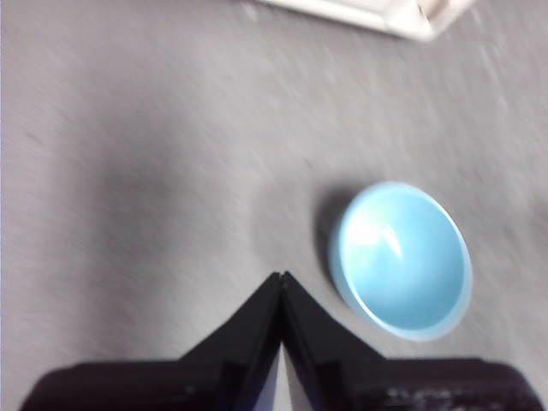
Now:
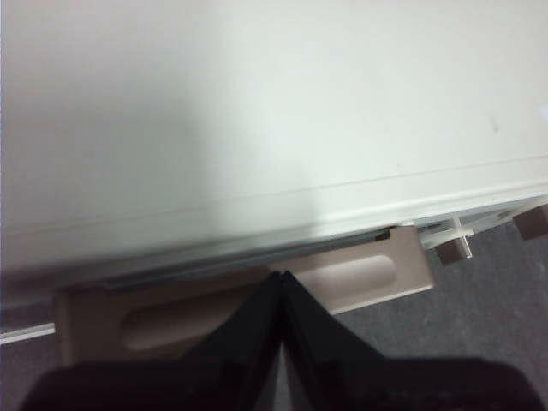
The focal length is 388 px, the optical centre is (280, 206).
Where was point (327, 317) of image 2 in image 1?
on the gripper
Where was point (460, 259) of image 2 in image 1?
[443, 6]
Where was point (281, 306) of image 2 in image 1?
on the gripper
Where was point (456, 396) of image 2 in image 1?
on the gripper
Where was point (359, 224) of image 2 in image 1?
out of view
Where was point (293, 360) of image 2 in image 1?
on the gripper
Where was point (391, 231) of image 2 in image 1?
out of view
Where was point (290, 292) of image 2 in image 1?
on the gripper
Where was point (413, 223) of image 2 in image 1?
out of view
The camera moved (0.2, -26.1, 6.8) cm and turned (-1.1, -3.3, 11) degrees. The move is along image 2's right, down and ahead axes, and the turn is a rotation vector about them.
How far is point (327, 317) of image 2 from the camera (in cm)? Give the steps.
In image 1: it moves with the camera, so can't triangulate
Depth by eye ~ 9.7 cm
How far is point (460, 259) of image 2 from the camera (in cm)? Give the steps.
In image 1: (443, 6)
Lens distortion: small
With the camera's turn undone = (443, 6) rotated by (1.1, 3.3, -11) degrees = (428, -39)
Shift in y = -39 - 259 = -298 px
Pixels from centre = -39 - 206 = -245 px
Depth = (focal length * move down - pixels from centre * move ahead) / shift = (388 * (-26.1) - (-245) * 6.8) / (-298) = (-10126.8 - (-1666)) / (-298) = -8460.8 / (-298) = 28.4 cm
